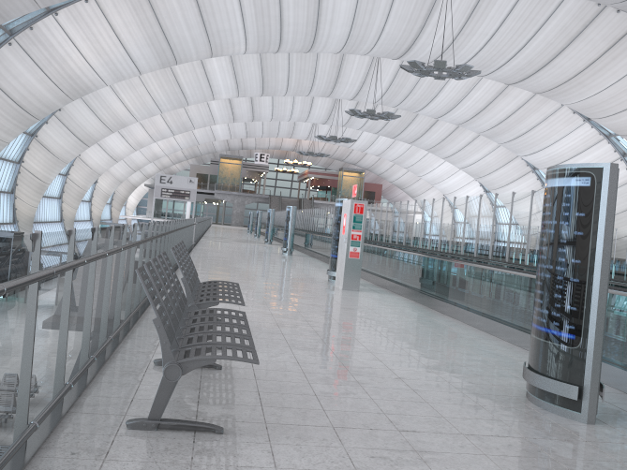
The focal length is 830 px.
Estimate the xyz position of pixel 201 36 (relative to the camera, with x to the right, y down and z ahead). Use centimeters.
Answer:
(-603, -1071, 4481)

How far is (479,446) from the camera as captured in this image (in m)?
4.99

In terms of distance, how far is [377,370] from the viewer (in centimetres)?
739

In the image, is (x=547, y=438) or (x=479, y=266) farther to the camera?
(x=479, y=266)

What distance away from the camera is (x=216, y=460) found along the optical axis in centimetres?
426

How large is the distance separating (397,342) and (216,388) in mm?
3770

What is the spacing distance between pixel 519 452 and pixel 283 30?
1670 inches

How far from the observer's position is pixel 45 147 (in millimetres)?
61725

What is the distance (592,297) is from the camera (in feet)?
19.4

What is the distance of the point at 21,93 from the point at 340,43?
57.5 feet

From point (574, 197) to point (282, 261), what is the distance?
20.3 metres

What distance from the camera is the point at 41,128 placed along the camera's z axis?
198 feet

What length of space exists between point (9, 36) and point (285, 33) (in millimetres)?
14110

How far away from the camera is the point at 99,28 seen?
138 feet

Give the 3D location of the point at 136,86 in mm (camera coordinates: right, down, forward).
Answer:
(-12782, -10759, 60647)

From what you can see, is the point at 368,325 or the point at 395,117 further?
the point at 395,117

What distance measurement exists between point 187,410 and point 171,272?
1.54 metres

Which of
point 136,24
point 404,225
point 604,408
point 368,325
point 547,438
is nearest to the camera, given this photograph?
point 547,438

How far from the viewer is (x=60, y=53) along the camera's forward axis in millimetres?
42620

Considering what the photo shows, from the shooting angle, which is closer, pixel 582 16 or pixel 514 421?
pixel 514 421

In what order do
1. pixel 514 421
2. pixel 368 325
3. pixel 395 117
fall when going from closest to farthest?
pixel 514 421 → pixel 368 325 → pixel 395 117

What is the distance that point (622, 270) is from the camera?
10.9 m

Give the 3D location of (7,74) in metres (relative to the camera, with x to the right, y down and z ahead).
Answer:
(-15.31, -8.06, 42.29)
